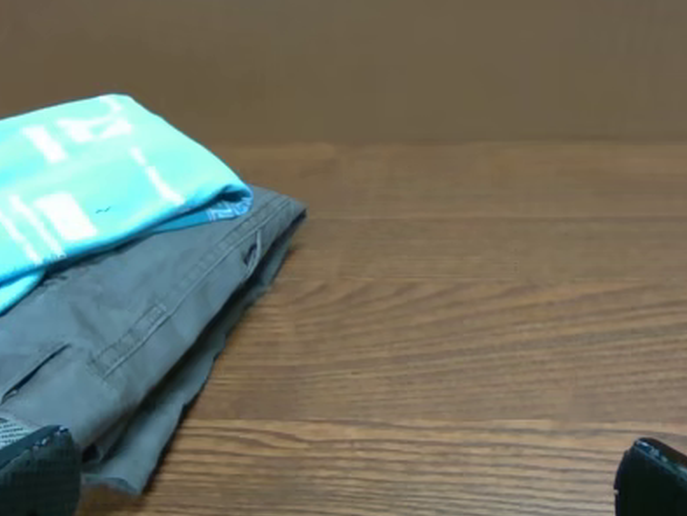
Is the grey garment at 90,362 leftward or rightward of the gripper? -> Left, no doubt.
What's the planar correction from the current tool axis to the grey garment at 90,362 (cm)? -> It's 11.2 centimetres to the left and 7.4 centimetres down.
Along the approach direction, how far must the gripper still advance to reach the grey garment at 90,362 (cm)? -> Estimated 12.7 centimetres.
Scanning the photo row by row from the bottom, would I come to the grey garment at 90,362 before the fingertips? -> No.
